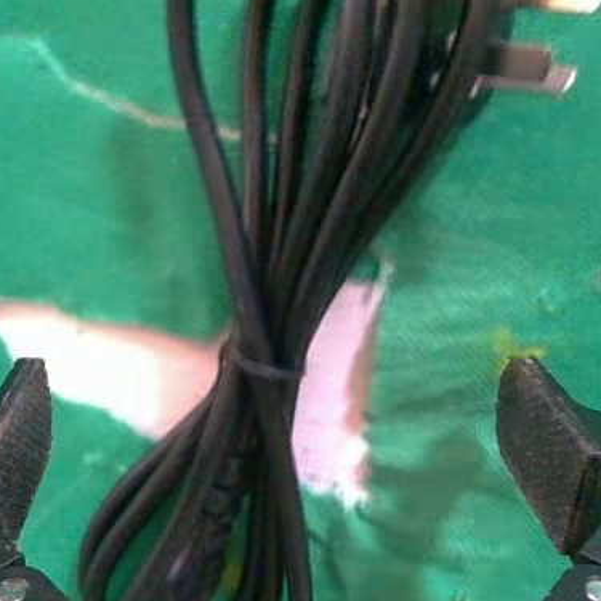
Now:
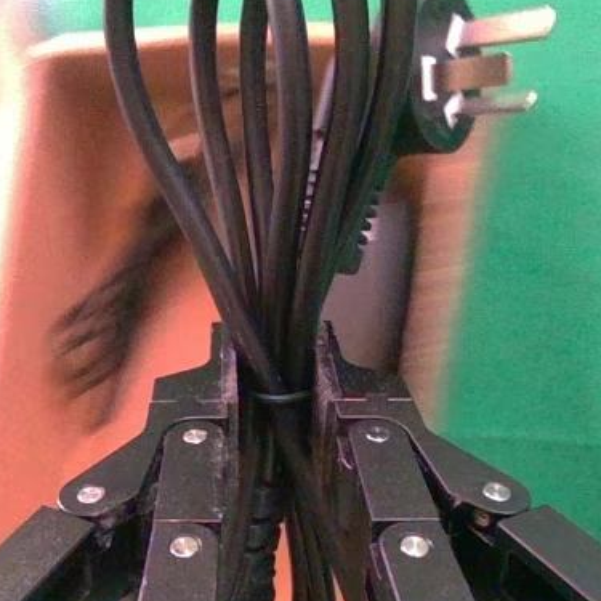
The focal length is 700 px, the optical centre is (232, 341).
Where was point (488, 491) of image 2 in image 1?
on the gripper
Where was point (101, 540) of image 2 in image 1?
on the gripper
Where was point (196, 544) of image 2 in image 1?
on the gripper
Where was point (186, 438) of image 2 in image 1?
on the gripper
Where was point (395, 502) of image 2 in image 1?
on the gripper
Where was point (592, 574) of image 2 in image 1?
on the gripper
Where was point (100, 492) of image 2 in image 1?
on the gripper
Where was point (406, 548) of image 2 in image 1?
on the gripper
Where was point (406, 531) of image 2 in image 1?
on the gripper
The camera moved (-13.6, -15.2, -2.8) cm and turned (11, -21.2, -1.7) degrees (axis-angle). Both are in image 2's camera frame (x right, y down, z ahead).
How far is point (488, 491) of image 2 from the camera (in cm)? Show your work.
Same point in image 1: it moves with the camera, so can't triangulate
Estimated depth: about 10.8 cm
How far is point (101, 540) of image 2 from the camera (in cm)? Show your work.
Same point in image 1: it moves with the camera, so can't triangulate
Estimated depth: about 10.2 cm
